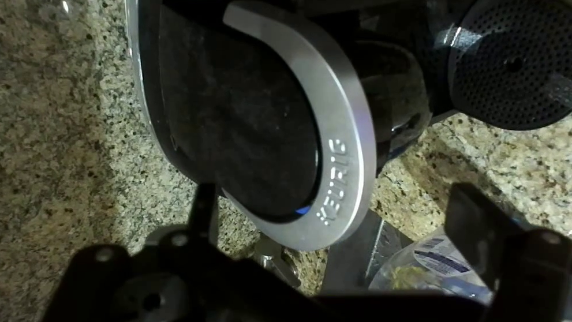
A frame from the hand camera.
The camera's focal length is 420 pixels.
Input: Distance of the coffee maker at [259, 127] relative to the silver handle at [345, 121] (millimetres)? Number only.
Output: 55
Input: What's the depth of the coffee maker at [259, 127] in this frame (millimetres)? Number only.
Output: 222
Input: Is the surface at [482, 19] nearer to the camera than the silver handle at [345, 121], or the other way round?
Output: silver handle at [345, 121]
Input: Please tell me the depth of the surface at [48, 87] as seen from the camera. Use millimetres. Number only.
Output: 439
Input: Between the surface at [135, 119] and the surface at [156, 286], what's closest to the camera?
Output: surface at [156, 286]
